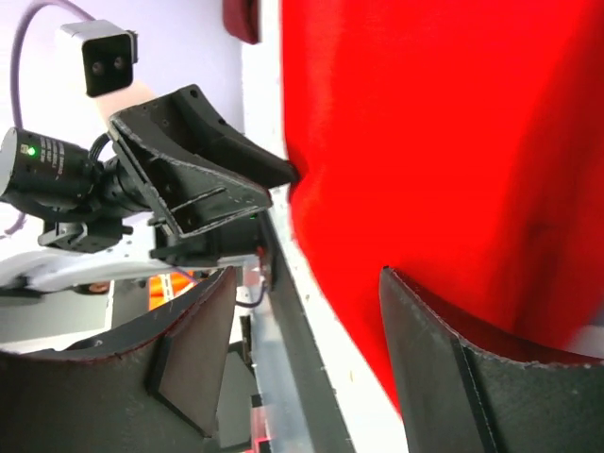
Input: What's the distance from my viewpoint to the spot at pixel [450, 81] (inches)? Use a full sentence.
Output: The spot at pixel [450, 81] lies at roughly 4.9 in from the camera.
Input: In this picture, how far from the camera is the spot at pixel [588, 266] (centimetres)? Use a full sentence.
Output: From where the picture was taken, the spot at pixel [588, 266] is about 9.0 cm away.
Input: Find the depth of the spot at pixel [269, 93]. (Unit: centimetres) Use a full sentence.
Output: The z-distance from the camera to the spot at pixel [269, 93] is 45.7 cm.
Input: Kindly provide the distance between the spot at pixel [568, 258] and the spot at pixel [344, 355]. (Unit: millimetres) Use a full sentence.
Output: The spot at pixel [568, 258] and the spot at pixel [344, 355] sit about 202 mm from each other.
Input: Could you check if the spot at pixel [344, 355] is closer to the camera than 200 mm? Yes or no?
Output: no
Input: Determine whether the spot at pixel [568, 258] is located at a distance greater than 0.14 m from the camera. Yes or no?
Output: no
